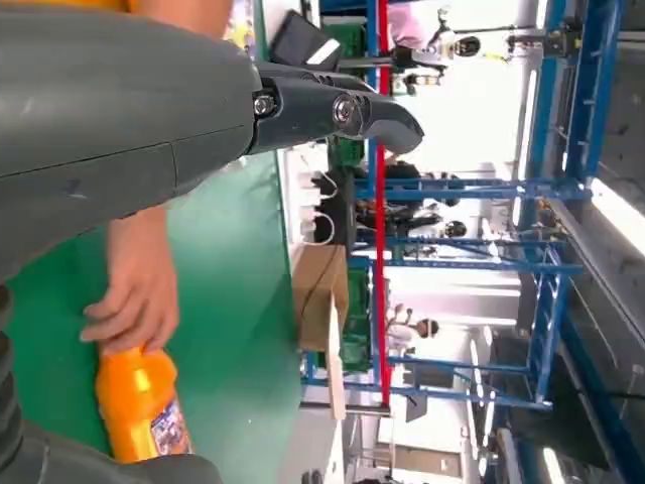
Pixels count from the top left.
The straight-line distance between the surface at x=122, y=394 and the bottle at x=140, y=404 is 20mm.
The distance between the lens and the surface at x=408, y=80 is 4235mm.
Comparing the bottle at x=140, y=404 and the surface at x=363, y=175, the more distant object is the surface at x=363, y=175.
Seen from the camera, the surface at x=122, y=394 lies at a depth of 406mm.
